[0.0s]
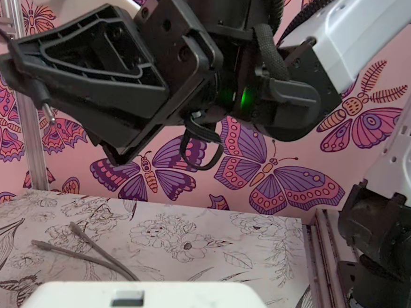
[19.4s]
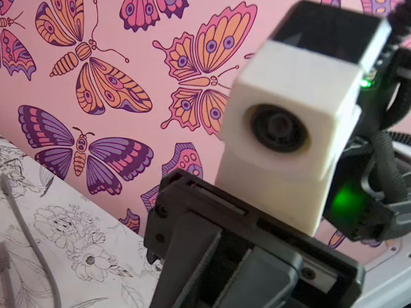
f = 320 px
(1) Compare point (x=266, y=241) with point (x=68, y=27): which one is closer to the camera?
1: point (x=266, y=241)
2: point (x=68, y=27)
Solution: 1
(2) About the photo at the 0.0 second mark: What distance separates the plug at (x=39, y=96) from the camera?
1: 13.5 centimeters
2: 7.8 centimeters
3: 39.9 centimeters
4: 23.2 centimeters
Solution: 1
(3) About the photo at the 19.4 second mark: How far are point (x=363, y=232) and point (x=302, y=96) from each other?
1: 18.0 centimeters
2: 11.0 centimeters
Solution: 1
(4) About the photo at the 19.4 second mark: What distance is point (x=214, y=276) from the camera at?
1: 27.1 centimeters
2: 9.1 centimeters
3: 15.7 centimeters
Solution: 3
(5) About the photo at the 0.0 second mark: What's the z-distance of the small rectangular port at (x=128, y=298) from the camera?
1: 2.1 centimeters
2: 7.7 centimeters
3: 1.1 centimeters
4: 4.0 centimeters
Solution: 2
